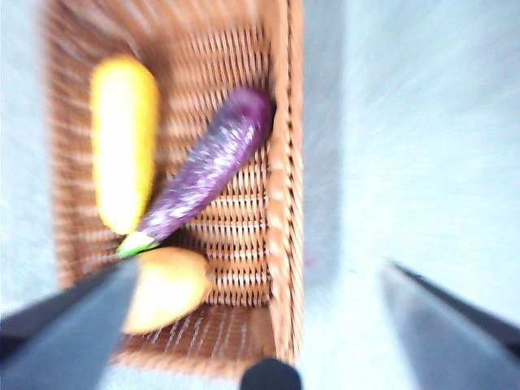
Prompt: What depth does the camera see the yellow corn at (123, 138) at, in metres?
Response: 0.267 metres

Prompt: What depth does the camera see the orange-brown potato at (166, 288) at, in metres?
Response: 0.260 metres

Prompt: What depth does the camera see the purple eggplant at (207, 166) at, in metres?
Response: 0.263 metres

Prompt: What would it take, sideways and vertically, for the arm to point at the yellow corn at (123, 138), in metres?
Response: left by 0.105 metres, up by 0.013 metres

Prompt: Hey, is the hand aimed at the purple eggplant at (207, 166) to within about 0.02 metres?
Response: no

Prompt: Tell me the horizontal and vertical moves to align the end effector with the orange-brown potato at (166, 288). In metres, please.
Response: left by 0.071 metres, down by 0.084 metres

